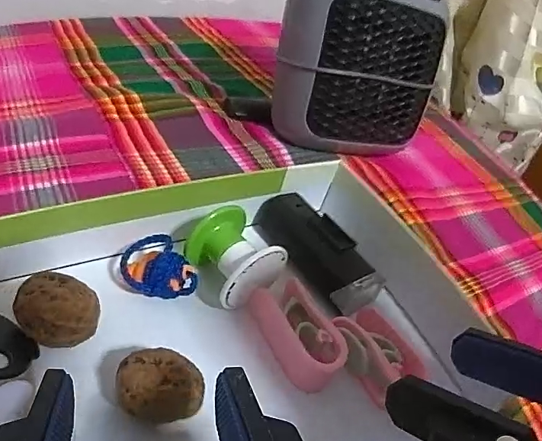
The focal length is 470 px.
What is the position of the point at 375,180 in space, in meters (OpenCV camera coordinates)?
(0.071, -0.027, 0.313)

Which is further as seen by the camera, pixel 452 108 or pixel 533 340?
pixel 452 108

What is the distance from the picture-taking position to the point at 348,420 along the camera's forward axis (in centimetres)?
17.5

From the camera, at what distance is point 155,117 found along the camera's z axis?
0.991ft

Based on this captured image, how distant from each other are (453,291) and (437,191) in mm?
150

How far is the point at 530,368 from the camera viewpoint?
0.14m

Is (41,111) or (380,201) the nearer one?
(380,201)

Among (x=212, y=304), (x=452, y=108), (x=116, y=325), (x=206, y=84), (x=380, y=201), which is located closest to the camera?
(x=116, y=325)

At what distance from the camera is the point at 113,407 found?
0.489 feet

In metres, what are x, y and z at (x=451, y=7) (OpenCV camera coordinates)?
(0.299, -0.325, 0.642)

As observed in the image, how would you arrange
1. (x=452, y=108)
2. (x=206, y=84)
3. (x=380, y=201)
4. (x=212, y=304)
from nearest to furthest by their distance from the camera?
(x=212, y=304) < (x=380, y=201) < (x=206, y=84) < (x=452, y=108)

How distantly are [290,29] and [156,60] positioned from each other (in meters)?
0.16

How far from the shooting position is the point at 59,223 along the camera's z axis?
0.559 ft

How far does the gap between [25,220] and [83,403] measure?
0.07 meters

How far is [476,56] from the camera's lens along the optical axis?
0.69 metres

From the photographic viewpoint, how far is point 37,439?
0.07 metres

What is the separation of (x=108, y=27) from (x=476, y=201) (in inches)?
14.56

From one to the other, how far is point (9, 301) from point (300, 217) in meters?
0.14

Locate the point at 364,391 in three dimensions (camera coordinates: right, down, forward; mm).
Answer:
(42, 70, 187)

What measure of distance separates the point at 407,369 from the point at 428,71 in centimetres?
20.3

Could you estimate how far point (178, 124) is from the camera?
30.3 cm

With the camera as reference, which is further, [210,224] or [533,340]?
[533,340]

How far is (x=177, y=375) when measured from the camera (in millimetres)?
142
